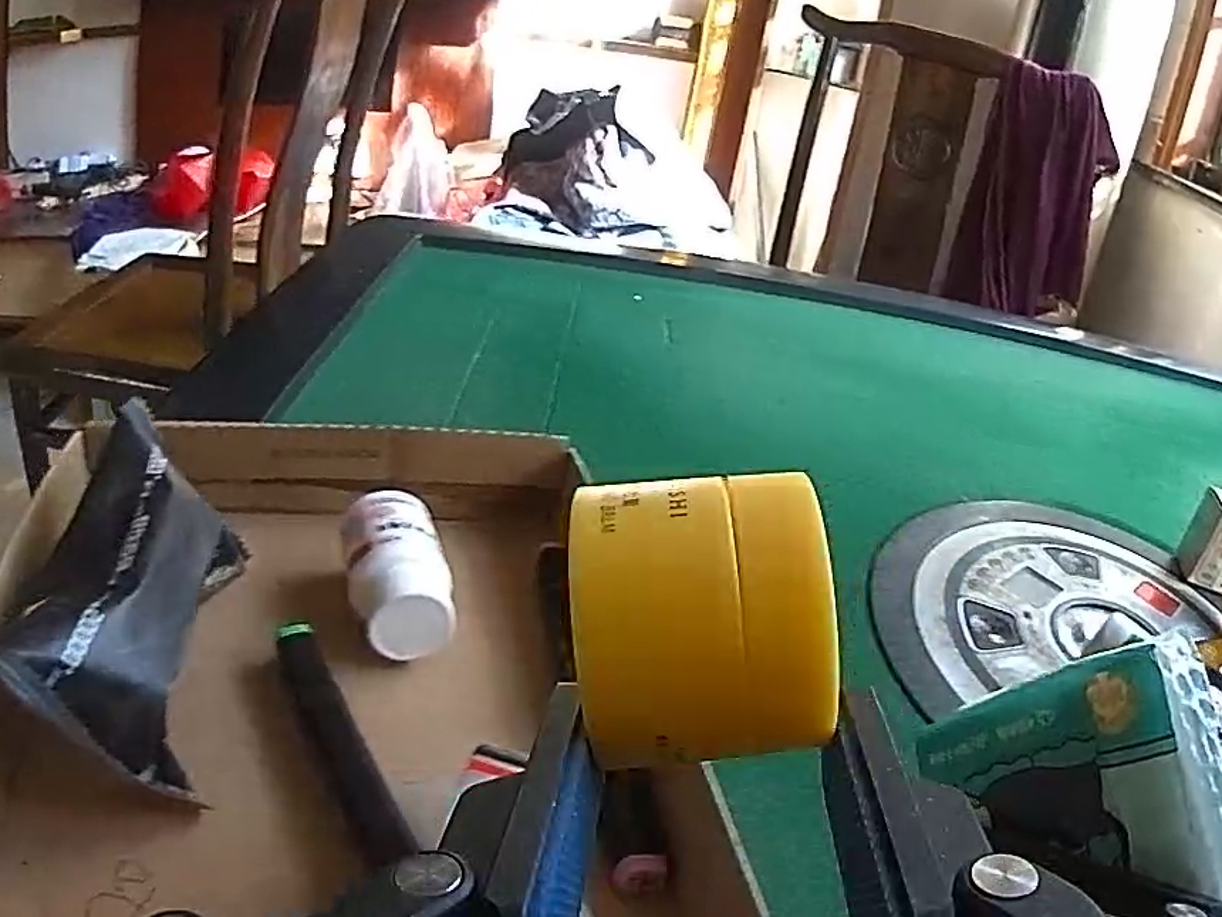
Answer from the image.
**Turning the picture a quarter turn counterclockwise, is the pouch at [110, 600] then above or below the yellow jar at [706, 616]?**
below

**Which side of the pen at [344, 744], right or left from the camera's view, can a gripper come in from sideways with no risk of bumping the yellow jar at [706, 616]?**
left

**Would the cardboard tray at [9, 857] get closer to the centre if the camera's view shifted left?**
yes

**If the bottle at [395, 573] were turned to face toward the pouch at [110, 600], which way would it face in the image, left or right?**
left

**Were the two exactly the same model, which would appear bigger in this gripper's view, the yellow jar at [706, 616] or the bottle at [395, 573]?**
the yellow jar

